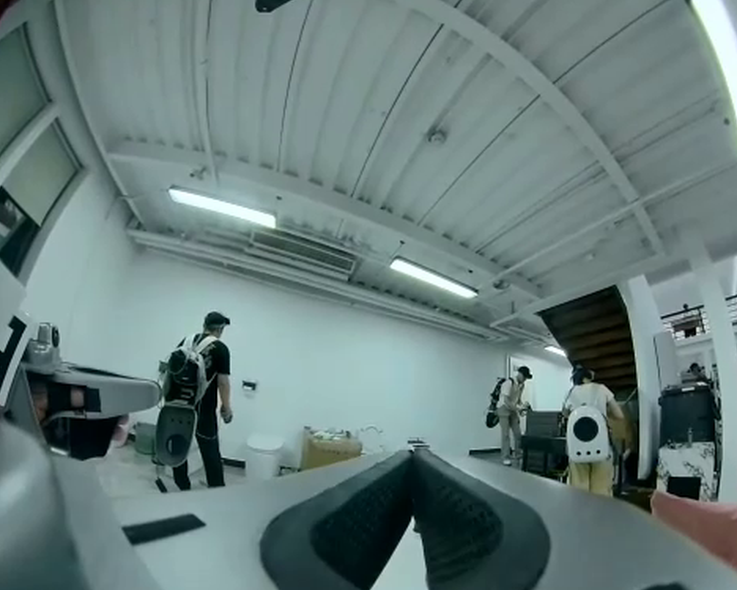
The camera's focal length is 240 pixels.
Of point x=314, y=279 and point x=455, y=356, the one with the larger depth is point x=455, y=356.
The depth at point x=377, y=361 is three hundred sixty-one centimetres.
The 3D distance between point x=455, y=356 and point x=260, y=409 comes to three hundred thirty-five centimetres.
